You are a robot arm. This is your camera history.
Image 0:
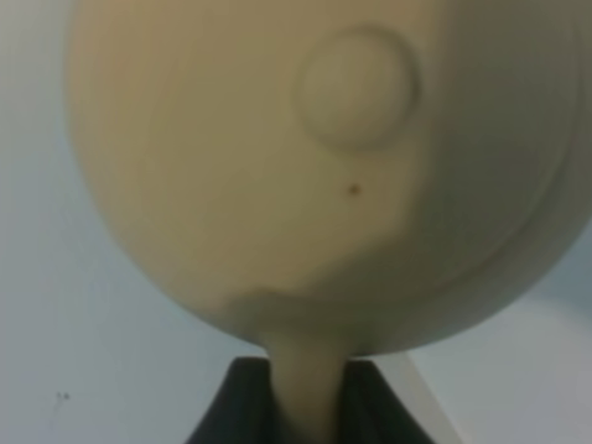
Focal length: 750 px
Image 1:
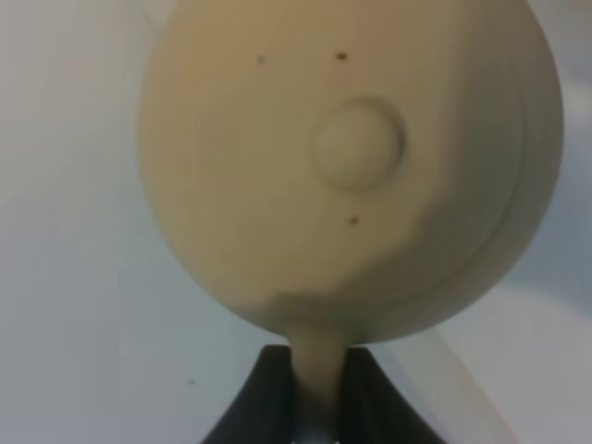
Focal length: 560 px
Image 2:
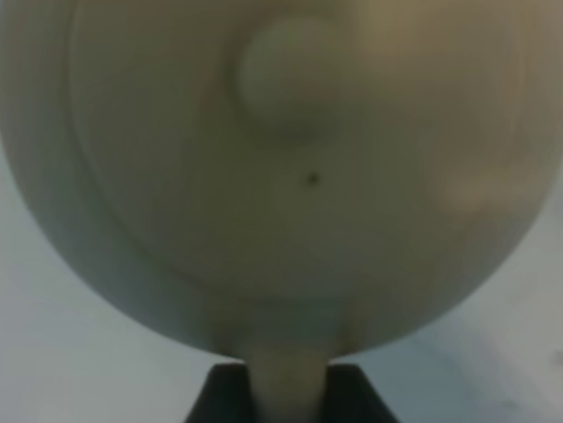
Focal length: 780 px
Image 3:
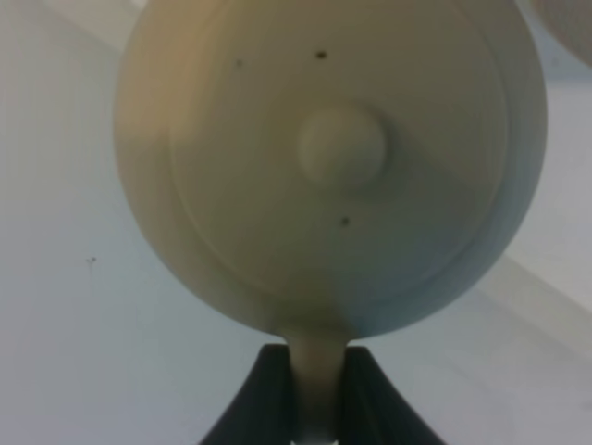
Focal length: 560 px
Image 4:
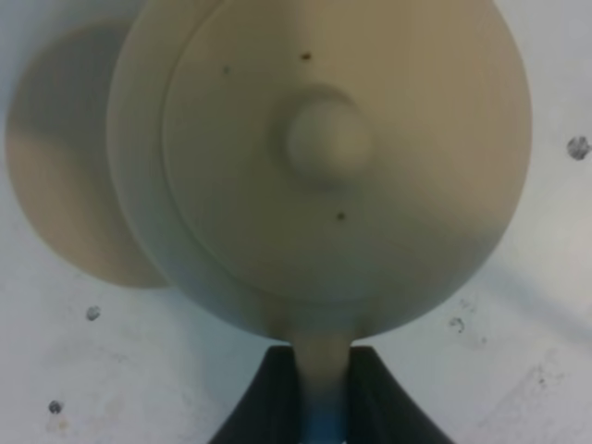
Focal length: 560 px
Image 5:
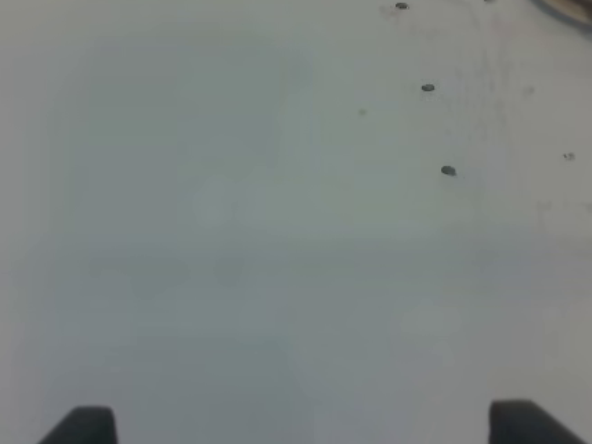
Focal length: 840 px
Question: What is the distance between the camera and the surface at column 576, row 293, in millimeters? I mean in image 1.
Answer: Approx. 222 millimeters

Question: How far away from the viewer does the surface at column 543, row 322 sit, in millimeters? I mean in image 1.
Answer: Approx. 240 millimeters

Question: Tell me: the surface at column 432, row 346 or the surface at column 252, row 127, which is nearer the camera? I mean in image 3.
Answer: The surface at column 252, row 127

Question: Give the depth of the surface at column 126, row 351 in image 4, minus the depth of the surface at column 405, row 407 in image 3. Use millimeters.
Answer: 167 millimeters

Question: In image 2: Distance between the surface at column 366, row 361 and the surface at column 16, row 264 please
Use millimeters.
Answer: Approx. 132 millimeters

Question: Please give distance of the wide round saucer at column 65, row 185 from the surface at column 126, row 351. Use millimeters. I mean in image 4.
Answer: Approx. 81 millimeters

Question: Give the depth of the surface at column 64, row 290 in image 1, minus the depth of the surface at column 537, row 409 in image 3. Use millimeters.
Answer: -85 millimeters

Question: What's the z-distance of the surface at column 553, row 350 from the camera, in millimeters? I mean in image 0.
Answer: Approx. 247 millimeters

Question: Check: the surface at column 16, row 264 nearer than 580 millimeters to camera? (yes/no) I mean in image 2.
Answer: Yes

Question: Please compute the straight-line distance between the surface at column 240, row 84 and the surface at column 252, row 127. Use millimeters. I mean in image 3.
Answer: Approx. 9 millimeters

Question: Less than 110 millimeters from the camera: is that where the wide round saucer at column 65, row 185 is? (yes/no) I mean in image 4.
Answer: No

